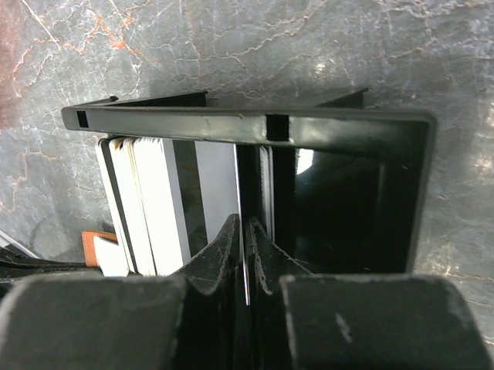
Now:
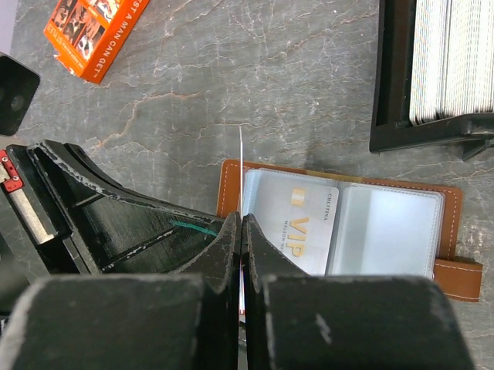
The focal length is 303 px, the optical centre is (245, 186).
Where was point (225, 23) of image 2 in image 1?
[51, 95]
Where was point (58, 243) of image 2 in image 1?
out of view
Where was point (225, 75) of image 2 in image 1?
[66, 146]
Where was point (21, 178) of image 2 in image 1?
out of view
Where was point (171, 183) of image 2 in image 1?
[66, 224]
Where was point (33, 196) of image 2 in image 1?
out of view
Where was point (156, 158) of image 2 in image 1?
[51, 203]
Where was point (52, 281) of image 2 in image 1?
on the gripper
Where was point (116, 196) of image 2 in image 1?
out of view
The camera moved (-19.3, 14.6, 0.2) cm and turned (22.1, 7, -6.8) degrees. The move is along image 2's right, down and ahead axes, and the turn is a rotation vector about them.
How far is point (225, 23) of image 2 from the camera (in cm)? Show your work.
Same point in image 1: (51, 95)
Lens distortion: small
With the camera's turn undone = (51, 95) rotated by (-22.1, -7, 6.8) degrees = (13, 187)
Shift in x = 13 - 225 = -212 px
Pixels from centre = 13 - 245 = -232 px
Depth = (focal length · move right - pixels from centre · move ahead) / shift = (303 · (-19.3) - (-232) · 0.2) / (-212) = (-5847.9 - (-46.4)) / (-212) = -5801.5 / (-212) = 27.4 cm
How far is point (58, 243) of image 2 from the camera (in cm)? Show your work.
Same point in image 1: out of view, so can't triangulate
Depth ≈ 15.7 cm
